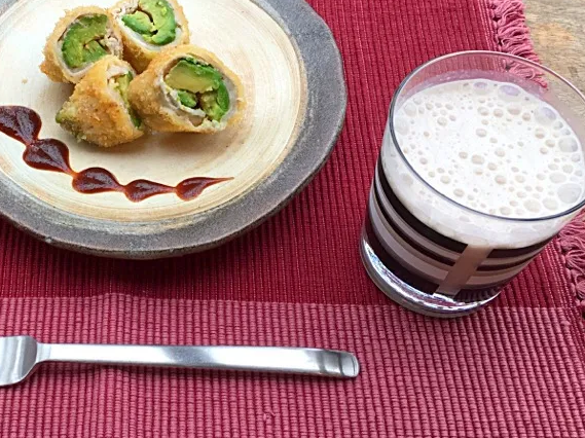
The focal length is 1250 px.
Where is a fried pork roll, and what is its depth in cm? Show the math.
Position in the image: (187, 93)
Opposite edges: (130, 87), (244, 98)
Size in the image = √((244 − 130)² + (98 − 87)²) = 115 px
True size ≈ 5.4 cm
Distance = focal length × true size / size in the image = 1250 × 5.4 / 115 = 58.7 cm
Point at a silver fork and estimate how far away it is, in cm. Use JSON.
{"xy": [28, 354], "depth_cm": 53.3}
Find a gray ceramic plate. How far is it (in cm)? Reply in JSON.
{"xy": [217, 23], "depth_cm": 63.2}
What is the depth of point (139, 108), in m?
0.591
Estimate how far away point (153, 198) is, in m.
0.567
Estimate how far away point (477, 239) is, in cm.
49.6
